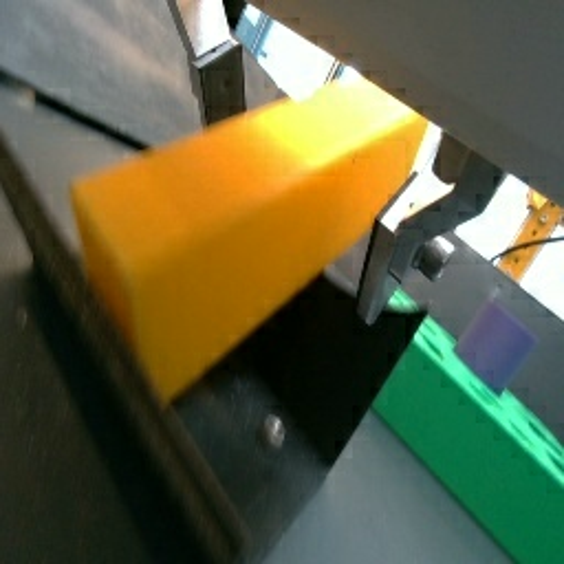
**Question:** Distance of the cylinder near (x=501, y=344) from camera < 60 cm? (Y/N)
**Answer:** Y

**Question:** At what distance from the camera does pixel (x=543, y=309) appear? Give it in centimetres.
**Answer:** Roughly 47.8 cm from the viewpoint.

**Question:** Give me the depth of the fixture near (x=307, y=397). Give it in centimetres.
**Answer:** I'd estimate 15.7 cm.

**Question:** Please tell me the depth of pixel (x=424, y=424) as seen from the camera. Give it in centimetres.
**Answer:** It's 23.8 cm away.

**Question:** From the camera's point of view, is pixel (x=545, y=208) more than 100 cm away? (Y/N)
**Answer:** N

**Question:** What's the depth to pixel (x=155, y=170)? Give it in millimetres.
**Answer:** Somewhere near 92 mm.

